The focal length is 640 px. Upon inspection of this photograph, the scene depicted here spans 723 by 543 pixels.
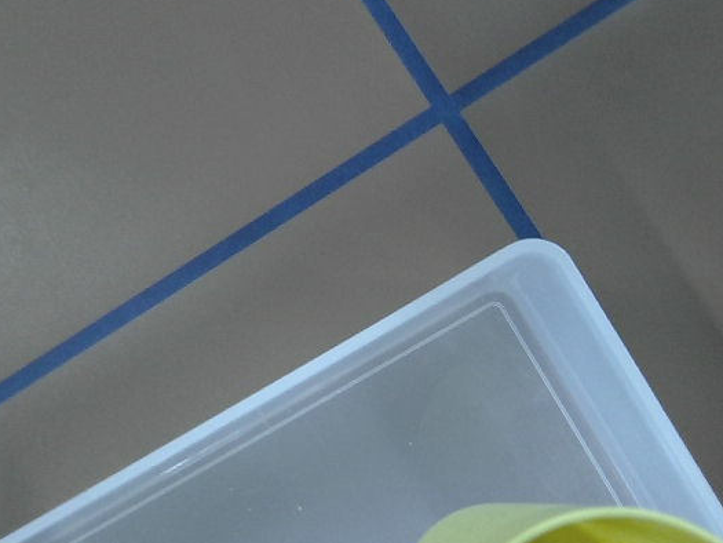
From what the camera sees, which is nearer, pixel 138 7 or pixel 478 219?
pixel 478 219

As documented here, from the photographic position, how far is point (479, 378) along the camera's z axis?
0.999 feet

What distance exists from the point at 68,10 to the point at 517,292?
0.905 feet

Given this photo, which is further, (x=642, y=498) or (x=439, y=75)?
(x=439, y=75)

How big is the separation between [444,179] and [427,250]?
3.5 cm

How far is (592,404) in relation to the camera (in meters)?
0.295

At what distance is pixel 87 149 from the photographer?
0.336 m

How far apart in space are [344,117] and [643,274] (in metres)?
0.163

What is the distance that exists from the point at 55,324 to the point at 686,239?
1.033 feet

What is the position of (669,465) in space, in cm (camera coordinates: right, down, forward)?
(10.0, 6.2, 20.5)

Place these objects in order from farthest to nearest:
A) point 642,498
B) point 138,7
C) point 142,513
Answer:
point 138,7, point 142,513, point 642,498

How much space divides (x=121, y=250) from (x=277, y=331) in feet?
0.301

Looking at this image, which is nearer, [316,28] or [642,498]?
[642,498]

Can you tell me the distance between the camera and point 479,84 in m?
0.317

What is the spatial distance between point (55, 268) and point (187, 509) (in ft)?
0.463

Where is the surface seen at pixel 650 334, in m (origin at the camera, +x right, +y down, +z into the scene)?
(0.135, 0.029, 0.299)

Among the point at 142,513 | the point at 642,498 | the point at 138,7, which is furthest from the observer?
the point at 138,7

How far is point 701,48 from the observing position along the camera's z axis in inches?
12.08

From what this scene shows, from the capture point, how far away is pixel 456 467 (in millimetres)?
302

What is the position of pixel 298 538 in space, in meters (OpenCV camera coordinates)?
(-0.031, 0.130, 0.308)

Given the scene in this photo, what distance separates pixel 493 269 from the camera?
209 mm

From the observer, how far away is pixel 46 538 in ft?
1.051

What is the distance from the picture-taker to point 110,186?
33.3cm
